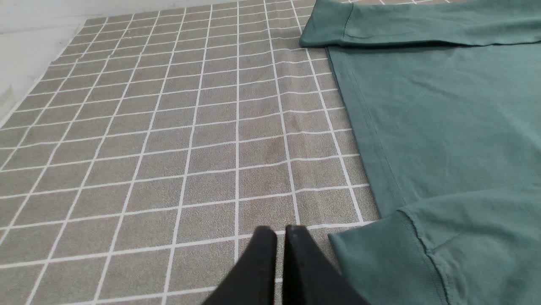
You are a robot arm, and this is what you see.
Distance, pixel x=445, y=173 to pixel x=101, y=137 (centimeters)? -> 34.0 centimeters
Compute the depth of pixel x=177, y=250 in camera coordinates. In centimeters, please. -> Close to 28.2 centimeters.
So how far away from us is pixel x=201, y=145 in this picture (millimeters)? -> Roughly 380 millimeters from the viewpoint.
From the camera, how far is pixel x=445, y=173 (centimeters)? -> Maybe 31.5 centimeters.
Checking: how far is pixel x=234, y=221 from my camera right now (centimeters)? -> About 29.8 centimeters.
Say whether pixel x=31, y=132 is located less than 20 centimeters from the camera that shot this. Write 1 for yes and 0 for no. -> 0
